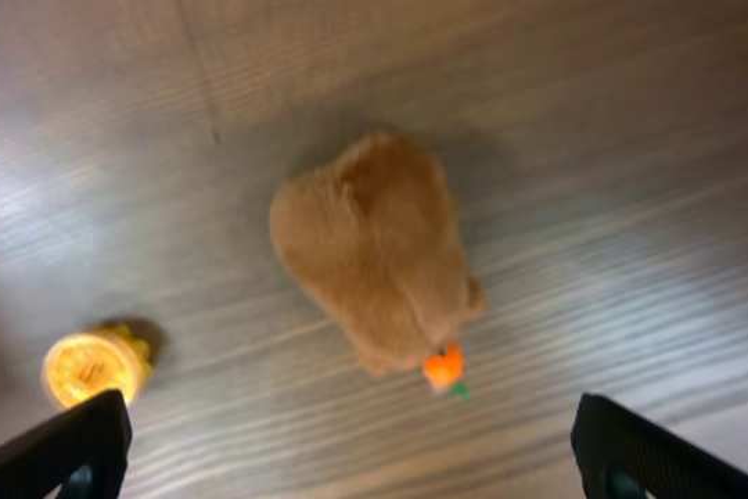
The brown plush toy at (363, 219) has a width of 8 cm.
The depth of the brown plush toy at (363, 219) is 18 cm.
